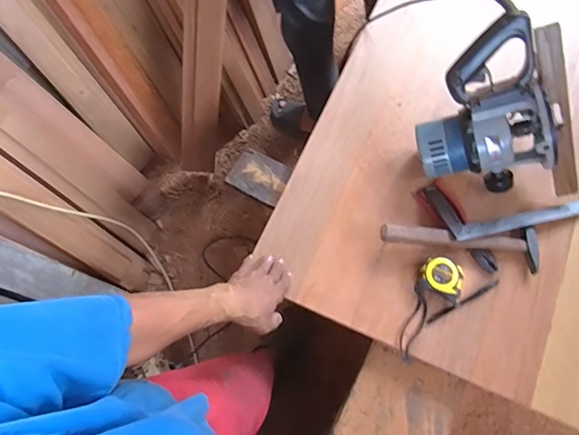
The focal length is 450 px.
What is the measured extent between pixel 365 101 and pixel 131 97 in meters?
0.868

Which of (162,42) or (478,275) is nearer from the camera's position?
(478,275)

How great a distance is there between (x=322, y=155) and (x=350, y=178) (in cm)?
7.1

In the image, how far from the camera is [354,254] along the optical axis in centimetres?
79.9

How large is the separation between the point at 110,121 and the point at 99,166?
0.176 meters

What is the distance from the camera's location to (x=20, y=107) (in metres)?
1.140

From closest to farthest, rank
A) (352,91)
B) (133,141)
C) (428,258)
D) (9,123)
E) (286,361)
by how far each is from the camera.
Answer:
(428,258) → (352,91) → (9,123) → (286,361) → (133,141)

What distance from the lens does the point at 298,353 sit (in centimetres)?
132.5

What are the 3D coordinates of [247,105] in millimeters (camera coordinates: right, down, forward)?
(-151, -409, 1624)

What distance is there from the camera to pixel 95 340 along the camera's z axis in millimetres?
371

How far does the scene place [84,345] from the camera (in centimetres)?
35.7

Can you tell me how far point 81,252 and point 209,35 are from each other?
2.231 feet

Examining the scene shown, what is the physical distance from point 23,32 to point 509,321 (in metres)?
1.341

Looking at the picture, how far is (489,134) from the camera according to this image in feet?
2.314

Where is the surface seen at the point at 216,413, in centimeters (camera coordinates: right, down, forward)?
(-10.5, 28.5, 66.4)

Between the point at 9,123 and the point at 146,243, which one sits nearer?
the point at 9,123

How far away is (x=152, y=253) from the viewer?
1460 millimetres

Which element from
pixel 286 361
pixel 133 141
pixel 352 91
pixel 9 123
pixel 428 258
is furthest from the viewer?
pixel 133 141

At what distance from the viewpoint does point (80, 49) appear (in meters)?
1.295

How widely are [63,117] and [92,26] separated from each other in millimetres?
268

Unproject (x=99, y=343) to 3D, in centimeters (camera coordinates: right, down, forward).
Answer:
(-15.3, 10.2, 37.2)

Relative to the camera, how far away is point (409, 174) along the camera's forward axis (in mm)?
835

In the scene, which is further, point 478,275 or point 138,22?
point 138,22
